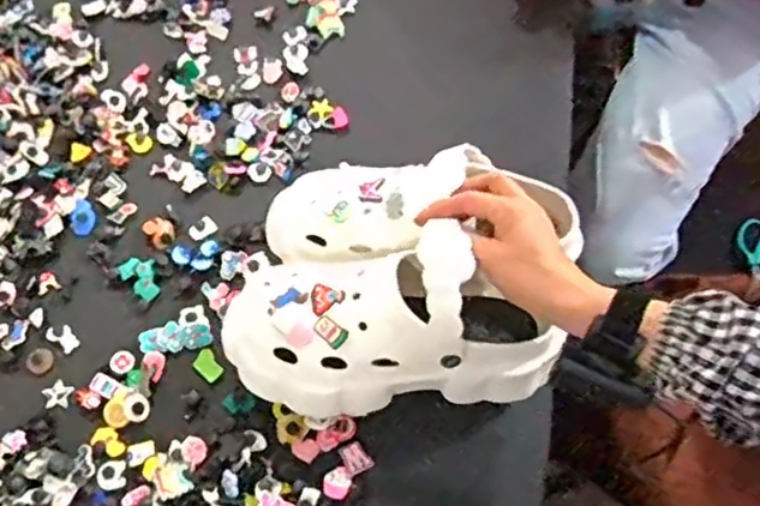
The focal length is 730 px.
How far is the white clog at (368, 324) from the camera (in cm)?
57.7
